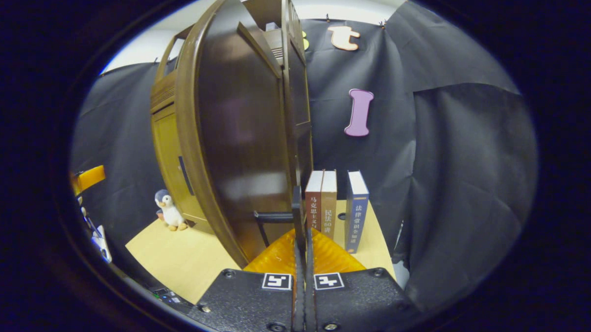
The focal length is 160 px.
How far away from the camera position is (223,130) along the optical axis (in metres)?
0.110

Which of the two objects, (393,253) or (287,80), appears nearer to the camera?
(287,80)

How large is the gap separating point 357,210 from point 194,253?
0.638 metres

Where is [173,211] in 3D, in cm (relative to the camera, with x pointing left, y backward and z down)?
(60.0, -56.0, 24.7)

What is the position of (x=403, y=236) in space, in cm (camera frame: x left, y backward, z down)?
(-78.9, -84.1, 58.9)

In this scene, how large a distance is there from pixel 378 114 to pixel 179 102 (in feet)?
3.061

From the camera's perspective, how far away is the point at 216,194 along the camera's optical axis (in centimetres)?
10.0

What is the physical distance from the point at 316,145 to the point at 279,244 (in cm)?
80.7

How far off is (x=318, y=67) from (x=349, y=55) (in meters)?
0.221

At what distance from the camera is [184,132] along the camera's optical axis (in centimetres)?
7.8

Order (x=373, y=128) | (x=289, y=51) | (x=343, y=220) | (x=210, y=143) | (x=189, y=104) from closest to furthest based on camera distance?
(x=189, y=104) → (x=210, y=143) → (x=289, y=51) → (x=343, y=220) → (x=373, y=128)

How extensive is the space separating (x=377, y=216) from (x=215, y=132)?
1.165 m

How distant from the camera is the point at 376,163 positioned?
86.1 cm

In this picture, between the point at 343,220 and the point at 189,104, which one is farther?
the point at 343,220

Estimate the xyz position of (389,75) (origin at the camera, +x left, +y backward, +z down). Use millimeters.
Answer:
(-551, -658, -627)

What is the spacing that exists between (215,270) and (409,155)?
1.169 m

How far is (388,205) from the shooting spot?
0.915 metres

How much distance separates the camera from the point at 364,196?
1.112 feet

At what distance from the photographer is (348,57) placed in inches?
26.37

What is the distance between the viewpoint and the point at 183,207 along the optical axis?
1.703 ft

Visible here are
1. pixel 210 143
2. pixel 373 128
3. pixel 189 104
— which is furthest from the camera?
pixel 373 128

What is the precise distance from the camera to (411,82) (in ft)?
1.878

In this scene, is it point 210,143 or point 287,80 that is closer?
point 210,143
